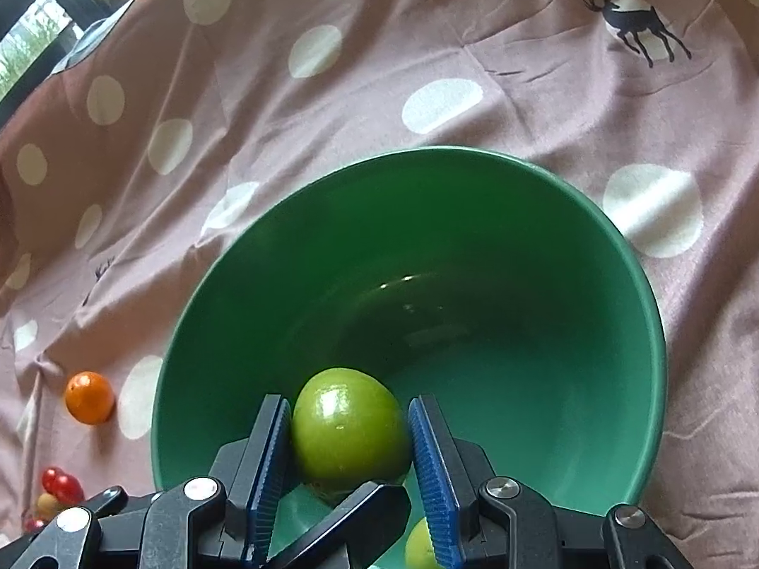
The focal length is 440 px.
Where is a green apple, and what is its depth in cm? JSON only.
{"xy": [347, 432], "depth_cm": 10.7}
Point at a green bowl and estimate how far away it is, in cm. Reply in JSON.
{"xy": [562, 263], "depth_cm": 16.3}
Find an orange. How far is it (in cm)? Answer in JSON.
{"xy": [90, 397], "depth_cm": 31.1}
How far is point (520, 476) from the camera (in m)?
0.168
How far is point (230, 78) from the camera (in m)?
0.439
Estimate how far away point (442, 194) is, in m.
0.194
